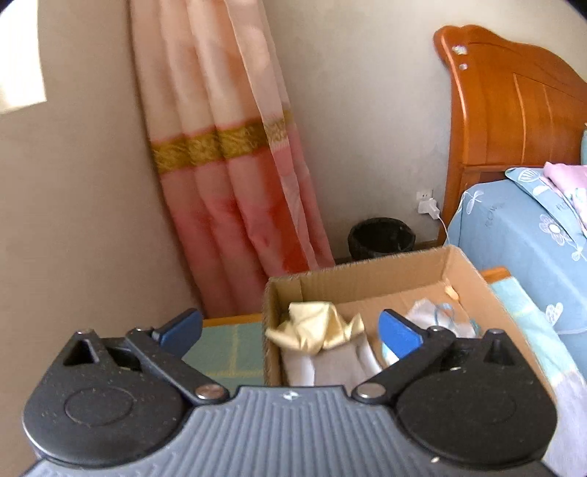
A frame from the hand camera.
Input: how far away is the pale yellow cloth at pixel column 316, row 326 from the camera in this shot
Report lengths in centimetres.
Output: Roughly 27.1 centimetres from the viewpoint.
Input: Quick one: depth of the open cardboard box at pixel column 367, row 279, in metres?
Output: It's about 0.330 metres away.
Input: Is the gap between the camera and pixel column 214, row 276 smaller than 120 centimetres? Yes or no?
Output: Yes
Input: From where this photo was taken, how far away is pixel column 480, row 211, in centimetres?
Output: 76.4 centimetres from the camera.
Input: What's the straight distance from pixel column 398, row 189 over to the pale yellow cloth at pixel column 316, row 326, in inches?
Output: Around 36.6 inches.
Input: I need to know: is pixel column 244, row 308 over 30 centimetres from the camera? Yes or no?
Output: Yes
